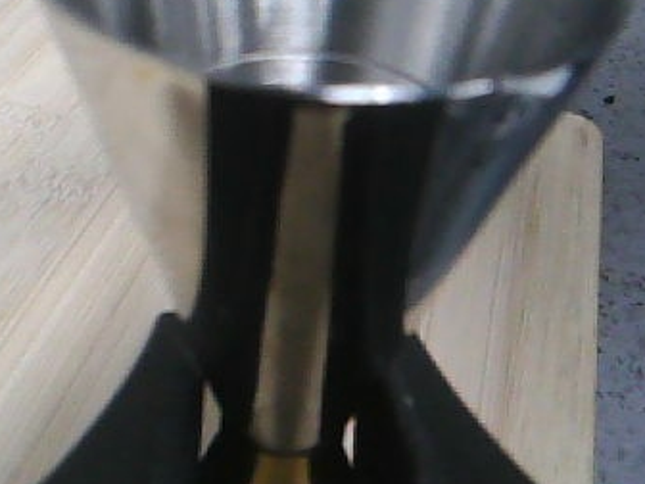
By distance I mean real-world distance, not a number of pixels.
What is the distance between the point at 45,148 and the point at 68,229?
0.029m

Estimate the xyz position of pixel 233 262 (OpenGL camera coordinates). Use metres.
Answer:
(-0.007, -0.002, -0.077)

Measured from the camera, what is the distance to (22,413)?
0.181 meters

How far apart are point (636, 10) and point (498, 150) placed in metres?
0.334

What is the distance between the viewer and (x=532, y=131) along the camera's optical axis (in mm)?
79

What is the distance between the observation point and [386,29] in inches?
4.43

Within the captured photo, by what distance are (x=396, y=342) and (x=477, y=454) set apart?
0.047ft

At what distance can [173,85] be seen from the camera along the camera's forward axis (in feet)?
0.213

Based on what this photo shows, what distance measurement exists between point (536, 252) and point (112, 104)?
0.175 meters

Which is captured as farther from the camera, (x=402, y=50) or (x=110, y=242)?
(x=110, y=242)

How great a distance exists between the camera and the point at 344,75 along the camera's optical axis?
0.379 ft

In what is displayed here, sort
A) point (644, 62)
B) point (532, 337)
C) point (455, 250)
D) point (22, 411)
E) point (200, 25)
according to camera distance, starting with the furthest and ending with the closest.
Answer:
point (644, 62)
point (532, 337)
point (22, 411)
point (200, 25)
point (455, 250)

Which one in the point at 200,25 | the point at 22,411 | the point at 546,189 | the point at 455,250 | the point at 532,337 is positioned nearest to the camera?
the point at 455,250

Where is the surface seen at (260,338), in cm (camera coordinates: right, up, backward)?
(-0.6, -0.8, -8.5)

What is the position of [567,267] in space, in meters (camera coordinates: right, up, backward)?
(0.058, -0.006, -0.232)

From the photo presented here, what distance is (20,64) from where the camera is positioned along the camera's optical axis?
25.7cm

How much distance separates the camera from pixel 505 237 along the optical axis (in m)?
0.238

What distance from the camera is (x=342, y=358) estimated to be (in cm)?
8.9

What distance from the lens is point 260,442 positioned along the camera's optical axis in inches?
3.55

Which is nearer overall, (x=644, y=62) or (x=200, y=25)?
(x=200, y=25)

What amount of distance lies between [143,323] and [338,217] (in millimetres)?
136

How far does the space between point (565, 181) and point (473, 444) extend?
0.183m

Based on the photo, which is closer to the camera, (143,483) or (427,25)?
(143,483)
